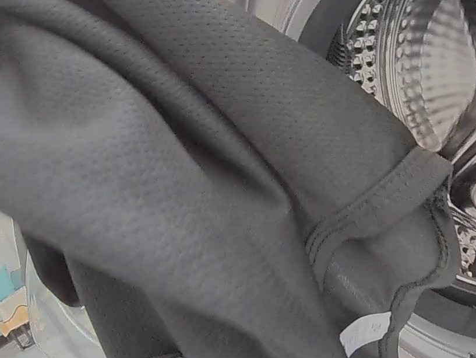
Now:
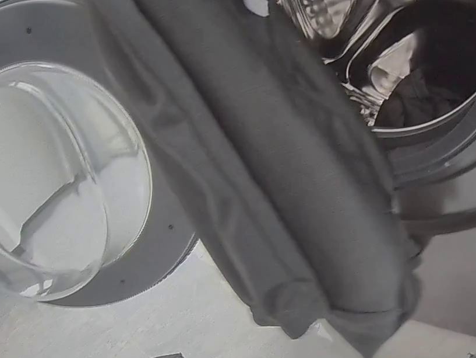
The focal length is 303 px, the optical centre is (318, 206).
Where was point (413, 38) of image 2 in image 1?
out of view
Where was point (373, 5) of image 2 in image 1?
out of view
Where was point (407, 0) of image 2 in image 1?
out of view
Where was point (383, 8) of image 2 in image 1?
out of view
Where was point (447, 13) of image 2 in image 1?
out of view
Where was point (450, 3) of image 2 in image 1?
out of view
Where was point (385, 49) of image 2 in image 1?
out of view
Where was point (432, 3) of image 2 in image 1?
out of view
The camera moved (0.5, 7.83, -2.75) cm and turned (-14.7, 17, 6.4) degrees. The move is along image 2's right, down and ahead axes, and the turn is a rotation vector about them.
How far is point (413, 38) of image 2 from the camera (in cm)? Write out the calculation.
Match in image 1: out of view, so can't triangulate
Depth by eye: about 45.2 cm
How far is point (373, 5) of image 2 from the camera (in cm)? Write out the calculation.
Match in image 1: out of view, so can't triangulate
Depth by eye: about 43.7 cm
